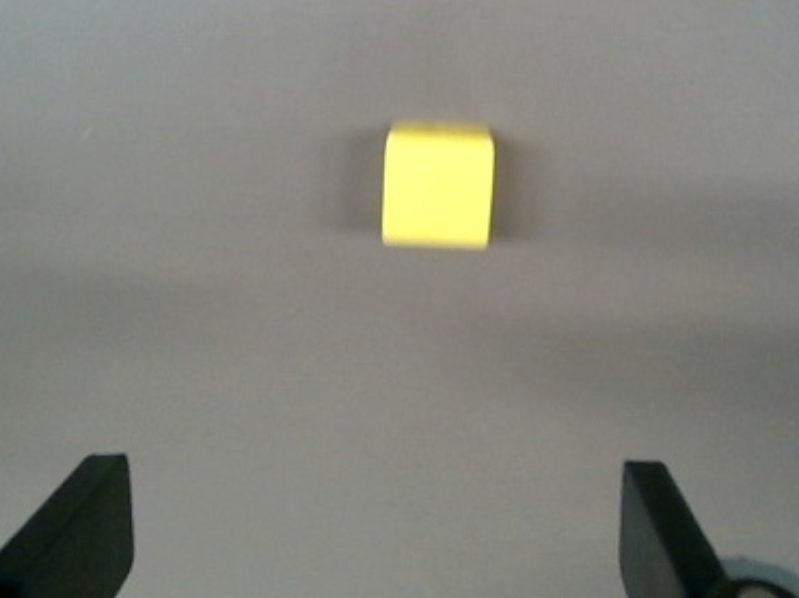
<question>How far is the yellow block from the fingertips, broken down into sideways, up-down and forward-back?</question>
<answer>Right by 1.2 centimeters; up by 2.6 centimeters; forward by 22.3 centimeters</answer>
